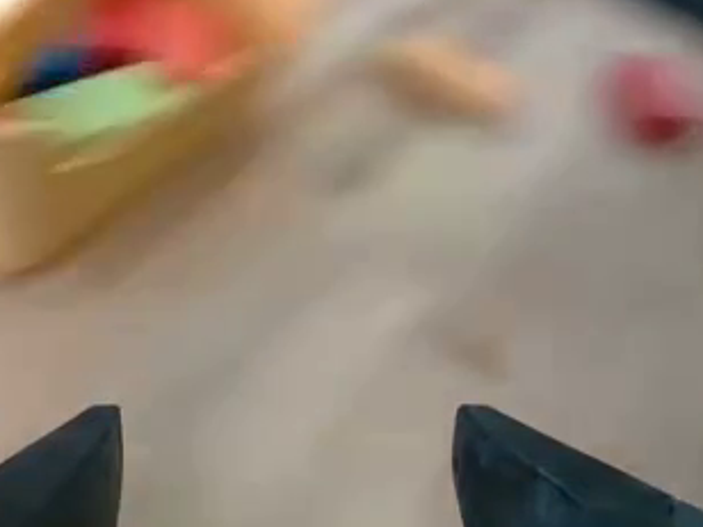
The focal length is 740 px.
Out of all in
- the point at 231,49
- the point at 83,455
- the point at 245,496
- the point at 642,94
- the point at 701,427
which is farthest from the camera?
the point at 642,94

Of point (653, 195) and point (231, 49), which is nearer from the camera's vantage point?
point (231, 49)

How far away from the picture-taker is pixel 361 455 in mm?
248

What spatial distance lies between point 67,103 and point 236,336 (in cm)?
11.0

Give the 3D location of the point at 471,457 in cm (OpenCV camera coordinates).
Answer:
(1.6, 2.6, 10.2)

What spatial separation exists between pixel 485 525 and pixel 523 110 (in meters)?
0.35

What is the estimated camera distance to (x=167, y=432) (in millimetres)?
231

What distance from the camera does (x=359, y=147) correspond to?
360 mm

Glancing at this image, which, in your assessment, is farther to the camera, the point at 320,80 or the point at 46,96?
the point at 320,80

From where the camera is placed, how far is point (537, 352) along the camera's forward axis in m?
0.30

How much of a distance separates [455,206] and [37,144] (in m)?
0.20

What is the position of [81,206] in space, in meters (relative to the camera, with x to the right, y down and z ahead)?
(-0.094, -0.020, 0.248)

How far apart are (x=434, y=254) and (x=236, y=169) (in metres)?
0.09

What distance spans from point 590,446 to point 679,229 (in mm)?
150

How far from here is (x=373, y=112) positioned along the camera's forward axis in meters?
0.38

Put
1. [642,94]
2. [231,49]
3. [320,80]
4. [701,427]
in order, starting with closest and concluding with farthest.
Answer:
[701,427], [231,49], [320,80], [642,94]

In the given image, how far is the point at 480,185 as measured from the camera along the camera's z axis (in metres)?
0.36

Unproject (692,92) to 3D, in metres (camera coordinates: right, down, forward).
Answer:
(0.198, -0.100, 0.482)

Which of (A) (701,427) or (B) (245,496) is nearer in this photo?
(B) (245,496)

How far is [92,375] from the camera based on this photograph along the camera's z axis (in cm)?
23.7

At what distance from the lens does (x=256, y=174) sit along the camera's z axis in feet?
1.07

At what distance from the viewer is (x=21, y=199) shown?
21.6 centimetres

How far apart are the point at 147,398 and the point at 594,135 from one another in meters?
0.29
